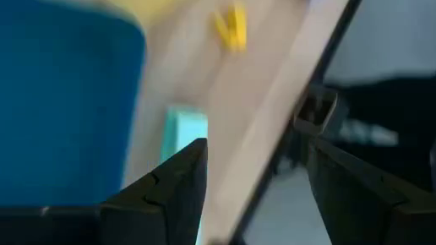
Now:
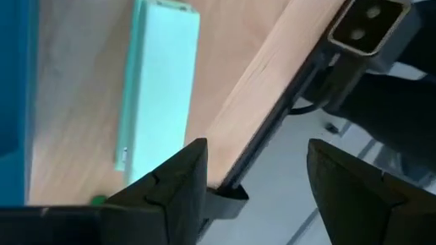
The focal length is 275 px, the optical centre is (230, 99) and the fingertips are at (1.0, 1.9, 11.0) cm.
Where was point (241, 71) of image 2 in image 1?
[238, 146]
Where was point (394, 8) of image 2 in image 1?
[329, 101]
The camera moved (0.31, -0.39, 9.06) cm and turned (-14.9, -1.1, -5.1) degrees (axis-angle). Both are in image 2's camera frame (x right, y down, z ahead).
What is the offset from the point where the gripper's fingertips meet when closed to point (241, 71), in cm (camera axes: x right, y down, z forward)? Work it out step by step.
Match in image 1: (238, 146)
Lens distortion: small
With the camera's turn undone = (238, 146) rotated by (14.9, 1.1, 5.1) degrees = (242, 75)
Disparity in y = 75 - 71 = 4 px, too small to triangulate
Depth ~ 20.6 cm
Right of the camera = (x - centre x) * depth / focal length = (241 - 230) * 20.6 / 275 = 0.8 cm
Down from the camera = (y - centre y) * depth / focal length = (71 - 99) * 20.6 / 275 = -2.1 cm
Offset = (right, down, depth) - fingertips = (0.8, -2.1, 20.6) - (1.0, 1.9, 11.0) = (-0.2, -4.0, 9.6) cm
Between the fingers? no
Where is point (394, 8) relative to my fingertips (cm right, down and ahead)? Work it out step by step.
Match in image 1: (329, 101)
Lens distortion: small
With the camera's turn undone = (329, 101) rotated by (14.9, 1.1, 5.1) degrees = (341, 37)
Disparity in x = 341 - 394 = -53 px
Pixels from centre = 341 - 230 = 111 px
Depth = (focal length * move right - pixels from centre * move ahead) / disparity = (275 * 0.31 - 111 * 9.06) / (-53) = (85.25 - 1005.66) / (-53) = -920.41 / (-53) = 17.4 cm
Right of the camera ~ 10.5 cm
Down from the camera ~ -5.8 cm
Offset = (right, down, depth) - fingertips = (10.5, -5.8, 17.4) - (1.0, 1.9, 11.0) = (9.5, -7.7, 6.4) cm
Between the fingers? no
